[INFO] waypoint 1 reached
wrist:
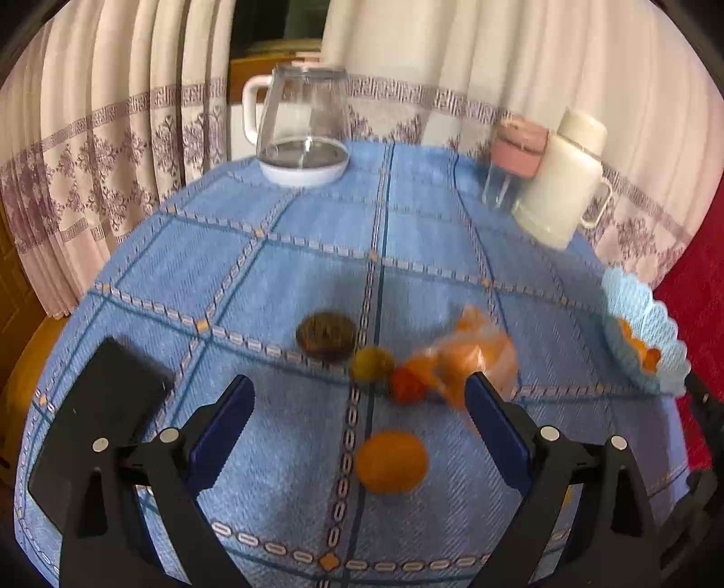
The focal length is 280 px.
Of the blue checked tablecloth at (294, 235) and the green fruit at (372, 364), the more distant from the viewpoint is the blue checked tablecloth.
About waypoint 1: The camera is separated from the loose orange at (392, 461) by 12.2 cm.
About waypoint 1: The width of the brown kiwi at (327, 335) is 4.3 cm.
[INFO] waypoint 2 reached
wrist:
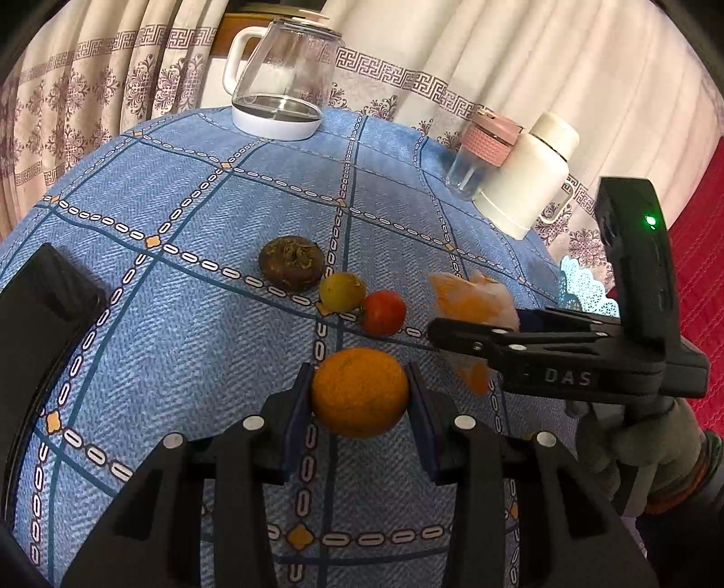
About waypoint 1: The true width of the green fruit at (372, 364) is 2.9 cm.
